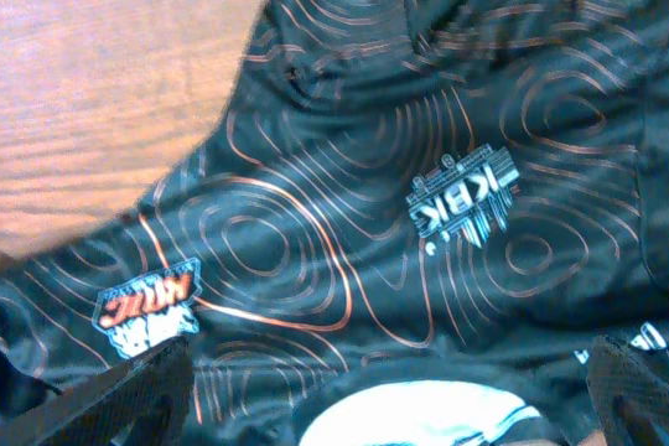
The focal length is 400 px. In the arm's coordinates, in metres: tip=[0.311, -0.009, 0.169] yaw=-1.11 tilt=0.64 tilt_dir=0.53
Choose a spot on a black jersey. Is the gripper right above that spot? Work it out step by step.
Black jersey: at (480, 187)
Where the gripper would land: (402, 327)
Gap right in the image ≈ 0.055 m
Gap up in the image ≈ 0.097 m
Image right, in the arm's axes = (cos(yaw), sin(yaw)) = (cos(-1.11), sin(-1.11)) = (0.445, -0.896)
Image up, in the arm's axes = (-sin(yaw), cos(yaw)) = (0.896, 0.445)
Move = gap right × image right + gap up × image up = 0.055 × (0.445, -0.896) + 0.097 × (0.896, 0.445) = (0.111, -0.006) m
Goal = tip + move = (0.311, -0.009) + (0.111, -0.006) = (0.422, -0.015) m
Length of the move = √(0.111² + (-0.006)²) = 0.111 m
Lined up (within 0.02 m)? 0.111 ≥ 0.02, so no
